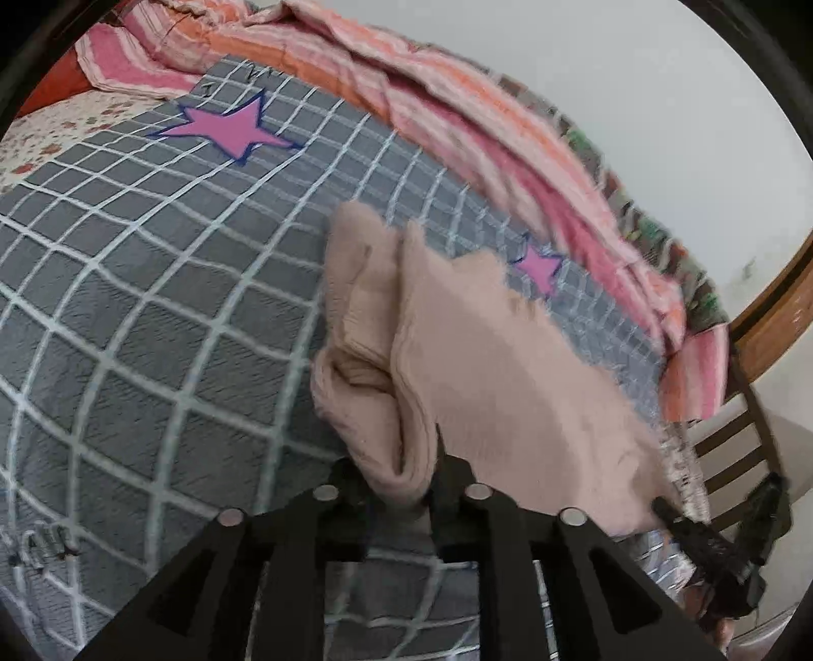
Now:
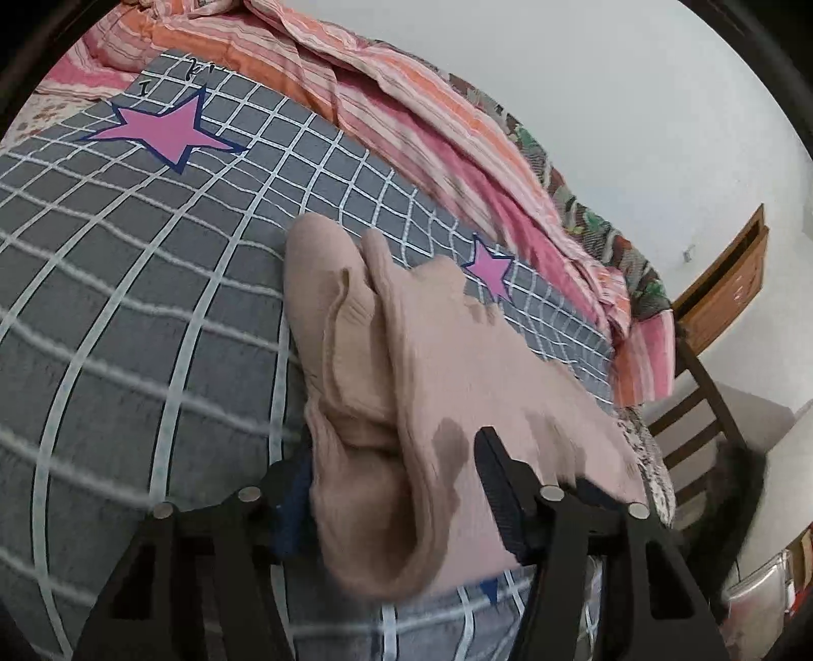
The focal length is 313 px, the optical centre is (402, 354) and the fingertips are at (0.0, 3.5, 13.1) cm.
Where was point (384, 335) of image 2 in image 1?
[396, 301]
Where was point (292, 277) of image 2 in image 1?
[330, 252]
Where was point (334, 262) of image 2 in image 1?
[363, 240]
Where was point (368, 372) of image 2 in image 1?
[373, 325]
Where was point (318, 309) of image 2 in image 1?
[345, 277]
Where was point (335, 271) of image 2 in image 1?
[361, 247]
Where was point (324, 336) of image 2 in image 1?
[344, 296]
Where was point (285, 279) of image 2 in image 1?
[325, 254]
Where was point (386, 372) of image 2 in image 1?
[390, 328]
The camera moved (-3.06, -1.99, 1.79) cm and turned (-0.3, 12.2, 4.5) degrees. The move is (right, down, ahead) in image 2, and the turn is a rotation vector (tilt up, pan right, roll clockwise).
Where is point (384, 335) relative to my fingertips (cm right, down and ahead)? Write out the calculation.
Same point in image 1: (396, 301)
Lens distortion: small
Corrected for the turn = (396, 301) rotated by (0.3, -12.2, -4.5) degrees = (324, 301)
Shift in x = 324 − 384 = -60 px
Pixels from centre = 324 − 402 = -78 px
Depth = (focal length × move right − pixels from centre × move ahead) / shift = (313 × (-3.06) − (-78) × 1.79) / (-60) = (-957.78 − (-139.62)) / (-60) = -818.16 / (-60) = 13.6 cm
Right of the camera = (x − centre x) × depth / focal length = (384 − 402) × 13.6 / 313 = -0.8 cm
Down from the camera = (y − centre y) × depth / focal length = (335 − 354) × 13.6 / 313 = -0.8 cm
From the fingertips = (right, down, depth) − fingertips = (-0.8, -0.8, 13.6) − (0.0, 3.5, 13.1) = (-0.8, -4.3, 0.5) cm
Would the fingertips close on that exact spot? no
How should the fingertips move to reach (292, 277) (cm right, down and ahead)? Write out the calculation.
Same point in image 1: (330, 252)
Lens distortion: small
Corrected for the turn = (330, 252) rotated by (0.3, -12.2, -4.5) degrees = (246, 251)
Shift in x = 246 − 292 = -46 px
Pixels from centre = 246 − 402 = -156 px
Depth = (focal length × move right − pixels from centre × move ahead) / shift = (313 × (-3.06) − (-156) × 1.79) / (-46) = (-957.78 − (-279.24)) / (-46) = -678.54 / (-46) = 14.8 cm
Right of the camera ≈ -5.5 cm
Down from the camera ≈ -3.9 cm
From the fingertips = (right, down, depth) − fingertips = (-5.5, -3.9, 14.8) − (0.0, 3.5, 13.1) = (-5.5, -7.4, 1.7) cm
Would the fingertips close on that exact spot? no
